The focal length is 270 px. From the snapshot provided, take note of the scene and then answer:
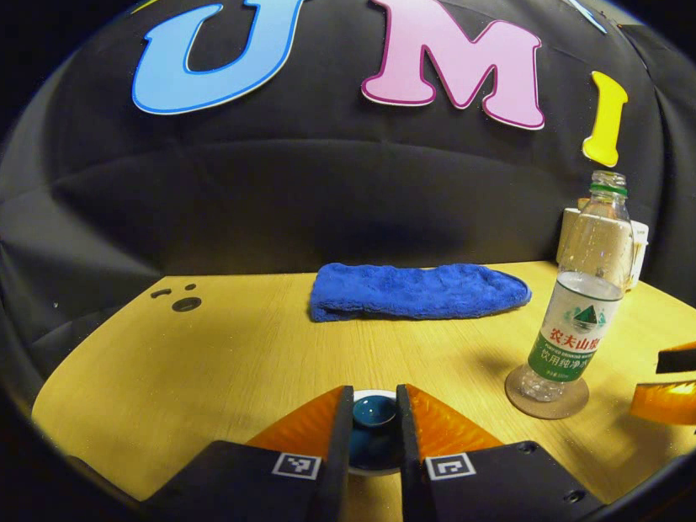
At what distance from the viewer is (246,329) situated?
0.333 m

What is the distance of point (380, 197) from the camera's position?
0.421m

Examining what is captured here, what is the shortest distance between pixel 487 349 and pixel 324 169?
1.164 ft

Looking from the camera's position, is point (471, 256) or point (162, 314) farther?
point (471, 256)

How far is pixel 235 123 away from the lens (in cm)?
32.8

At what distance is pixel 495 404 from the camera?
0.602 ft

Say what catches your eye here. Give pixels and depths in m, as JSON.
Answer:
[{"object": "bottle", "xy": [576, 327], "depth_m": 0.136}, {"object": "blue towel", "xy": [418, 291], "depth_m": 0.392}, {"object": "dark blue lid", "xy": [373, 418], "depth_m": 0.111}]

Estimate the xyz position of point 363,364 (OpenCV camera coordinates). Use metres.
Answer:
(0.014, 0.122, 0.263)

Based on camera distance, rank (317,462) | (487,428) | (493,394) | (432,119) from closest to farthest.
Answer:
(317,462) → (487,428) → (493,394) → (432,119)

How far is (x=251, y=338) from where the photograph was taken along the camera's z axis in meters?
0.315

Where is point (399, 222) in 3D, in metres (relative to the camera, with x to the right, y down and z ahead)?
(0.085, -0.073, 0.450)

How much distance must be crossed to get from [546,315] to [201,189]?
1.596 feet

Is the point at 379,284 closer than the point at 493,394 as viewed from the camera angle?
No

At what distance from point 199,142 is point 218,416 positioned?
406 mm

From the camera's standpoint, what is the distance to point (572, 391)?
0.530ft

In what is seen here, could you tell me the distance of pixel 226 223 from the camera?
0.431m

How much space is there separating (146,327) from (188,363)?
0.448 ft

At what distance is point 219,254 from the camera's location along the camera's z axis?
0.470m
